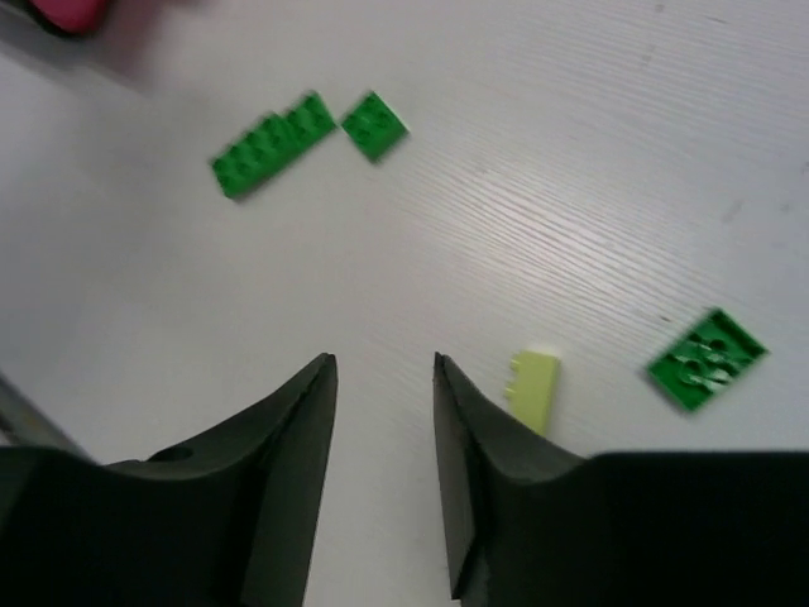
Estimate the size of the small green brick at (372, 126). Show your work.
Actual span ~ 3.5 cm
Endpoints: (355, 108), (391, 147)
Apparent span = sqrt((391 - 355)**2 + (147 - 108)**2) = 53 px
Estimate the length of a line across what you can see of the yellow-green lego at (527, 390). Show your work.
Actual span ~ 2.4 cm
Endpoints: (507, 387), (552, 395)
Apparent span = sqrt((552 - 507)**2 + (395 - 387)**2) = 46 px
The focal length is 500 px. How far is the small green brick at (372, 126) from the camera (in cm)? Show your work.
Depth = focal length * actual span / apparent span = 500 * 3.5 / 53 = 33.0 cm
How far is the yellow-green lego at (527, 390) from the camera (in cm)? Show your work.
Depth = focal length * actual span / apparent span = 500 * 2.4 / 46 = 26.1 cm
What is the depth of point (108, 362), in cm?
40.4
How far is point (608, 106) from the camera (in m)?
0.294
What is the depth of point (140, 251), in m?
0.402
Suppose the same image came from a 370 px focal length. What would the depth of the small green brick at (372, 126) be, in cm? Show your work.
Depth = focal length * actual span / apparent span = 370 * 3.5 / 53 = 24.4 cm
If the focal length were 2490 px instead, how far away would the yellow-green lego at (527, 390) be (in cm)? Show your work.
Depth = focal length * actual span / apparent span = 2490 * 2.4 / 46 = 129.9 cm
